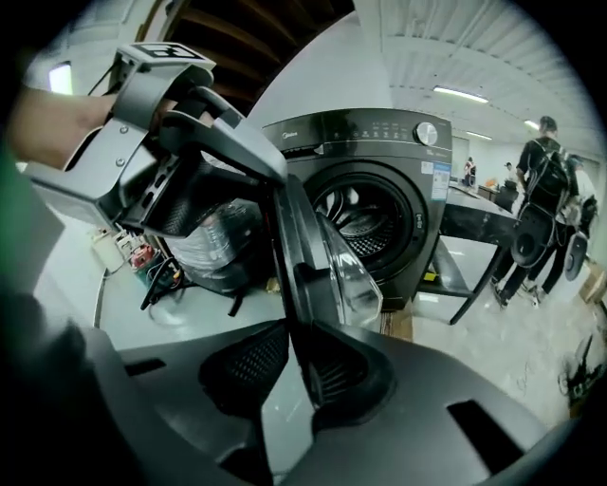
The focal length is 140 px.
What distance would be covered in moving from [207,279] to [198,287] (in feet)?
0.971

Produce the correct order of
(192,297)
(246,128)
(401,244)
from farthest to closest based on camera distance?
(192,297), (401,244), (246,128)

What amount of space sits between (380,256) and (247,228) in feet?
2.643

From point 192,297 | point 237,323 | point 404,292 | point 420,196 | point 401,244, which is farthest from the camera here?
point 192,297

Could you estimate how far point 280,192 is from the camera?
124 mm

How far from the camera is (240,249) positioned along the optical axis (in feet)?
2.899

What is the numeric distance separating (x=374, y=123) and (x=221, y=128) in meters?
0.397

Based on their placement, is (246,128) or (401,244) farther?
(401,244)

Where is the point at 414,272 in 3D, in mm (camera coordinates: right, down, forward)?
(441, 99, 479)

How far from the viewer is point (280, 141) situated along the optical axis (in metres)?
0.375

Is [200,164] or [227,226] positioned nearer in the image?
[200,164]

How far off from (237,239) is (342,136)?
0.786 m

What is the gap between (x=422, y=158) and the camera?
28.3 centimetres

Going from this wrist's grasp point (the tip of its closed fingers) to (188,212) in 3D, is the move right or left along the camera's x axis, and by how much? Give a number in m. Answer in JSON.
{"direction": "left", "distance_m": 0.084}

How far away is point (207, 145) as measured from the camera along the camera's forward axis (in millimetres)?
71

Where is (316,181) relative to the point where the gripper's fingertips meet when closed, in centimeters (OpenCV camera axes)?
(4.7, -25.1, 30.1)

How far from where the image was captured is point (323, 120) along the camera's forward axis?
0.308 metres

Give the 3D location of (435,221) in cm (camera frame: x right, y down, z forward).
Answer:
(42.3, -8.3, 35.8)

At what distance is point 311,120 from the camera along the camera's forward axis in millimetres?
316

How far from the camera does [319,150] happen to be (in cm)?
35.5

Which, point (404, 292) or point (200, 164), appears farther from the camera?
point (404, 292)

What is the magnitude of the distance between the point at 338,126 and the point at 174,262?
142.0cm

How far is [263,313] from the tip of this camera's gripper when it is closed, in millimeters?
784

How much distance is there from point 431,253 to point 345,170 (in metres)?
0.428

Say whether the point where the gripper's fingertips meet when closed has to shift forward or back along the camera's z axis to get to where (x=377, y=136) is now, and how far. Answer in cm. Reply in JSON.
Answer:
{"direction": "forward", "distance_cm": 18.6}

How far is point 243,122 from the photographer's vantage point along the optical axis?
78 millimetres

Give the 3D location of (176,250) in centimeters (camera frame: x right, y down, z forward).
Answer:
(-84.9, 1.6, 78.5)
